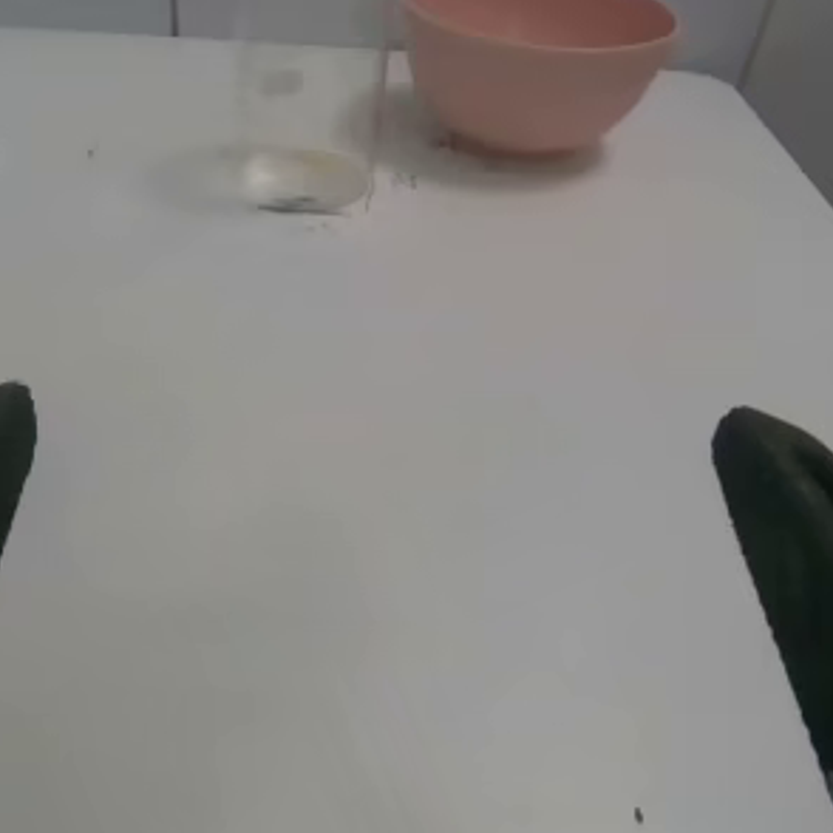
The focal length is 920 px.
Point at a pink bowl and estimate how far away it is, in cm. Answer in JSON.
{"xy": [565, 18], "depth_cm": 54.5}
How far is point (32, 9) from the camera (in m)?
0.632
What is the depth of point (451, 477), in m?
0.318
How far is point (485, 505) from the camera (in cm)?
30.9
